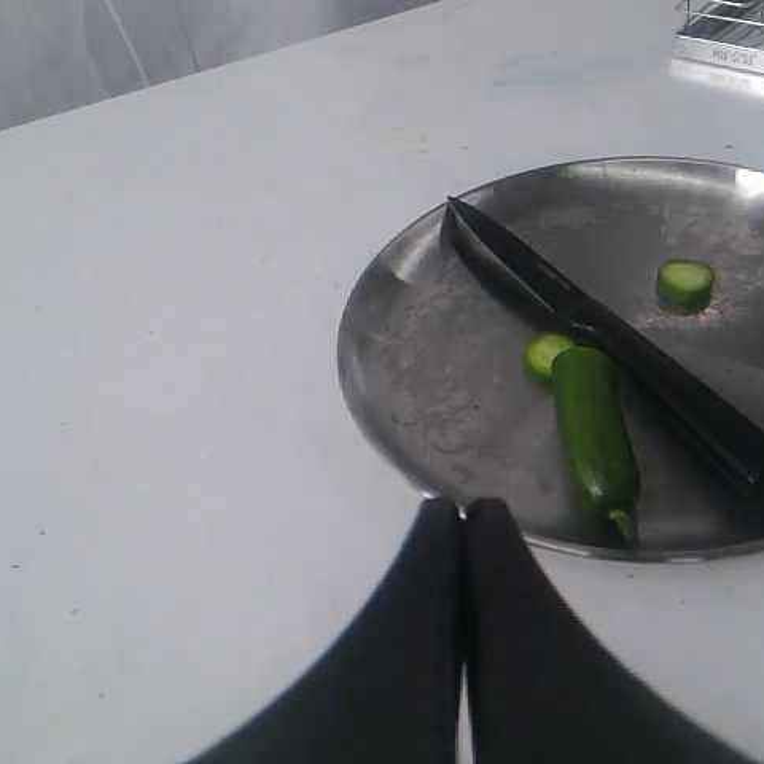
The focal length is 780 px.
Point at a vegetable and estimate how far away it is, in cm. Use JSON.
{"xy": [597, 427], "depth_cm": 28.0}
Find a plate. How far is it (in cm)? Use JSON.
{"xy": [425, 384], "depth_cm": 32.8}
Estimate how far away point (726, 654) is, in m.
0.231
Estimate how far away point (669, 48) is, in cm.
59.2
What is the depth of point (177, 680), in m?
0.244
